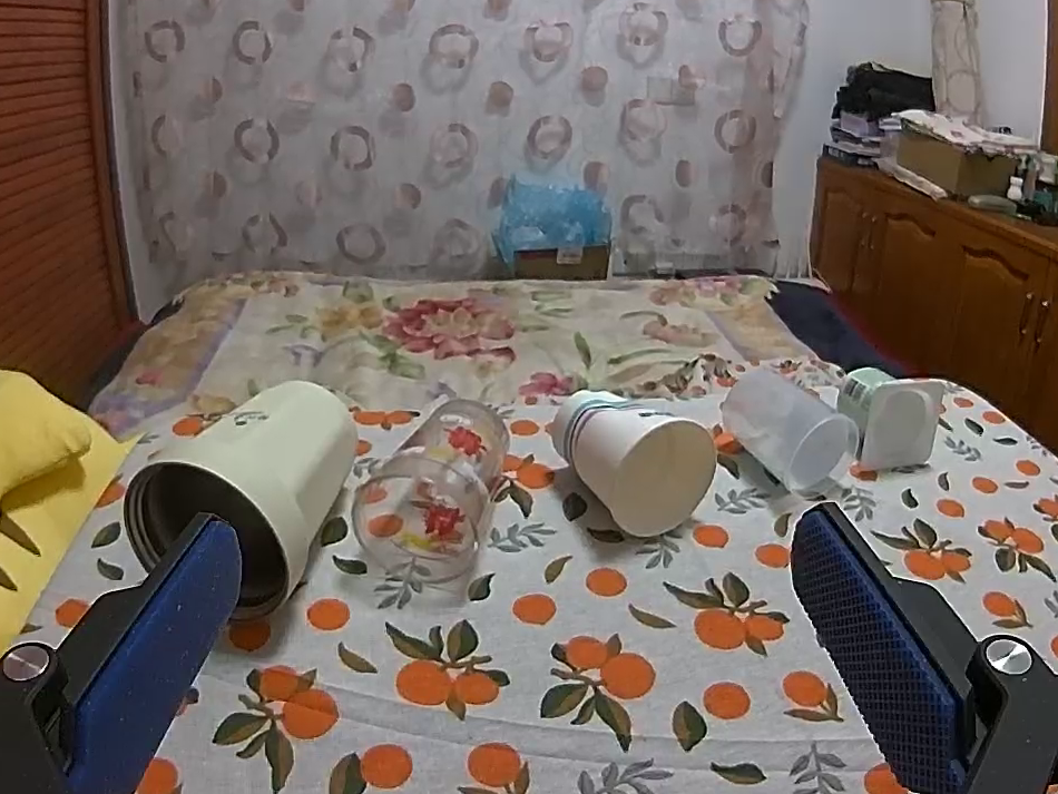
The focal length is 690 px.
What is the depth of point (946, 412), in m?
0.49
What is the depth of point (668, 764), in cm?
22.7
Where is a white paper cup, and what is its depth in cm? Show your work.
Location: (645, 461)
Endpoints: (589, 489), (679, 416)
Size in the image = √((679 - 589)² + (489 - 416)²) = 116 px
True size ≈ 6.2 cm
Distance = focal length · true size / size in the image = 690 · 6.2 / 116 = 36.9 cm
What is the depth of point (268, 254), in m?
2.24
